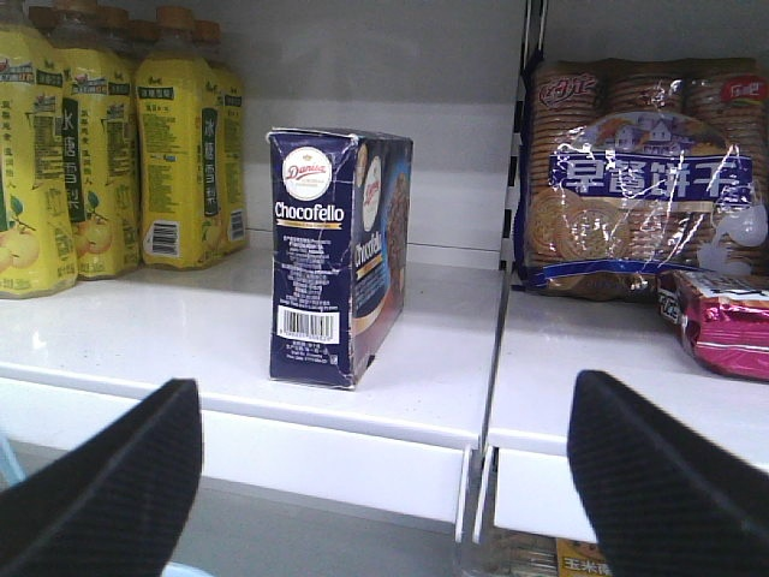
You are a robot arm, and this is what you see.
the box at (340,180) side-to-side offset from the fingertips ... Left by 0.7 in.
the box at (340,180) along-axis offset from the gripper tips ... 6.2 in.
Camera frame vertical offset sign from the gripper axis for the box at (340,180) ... Up.
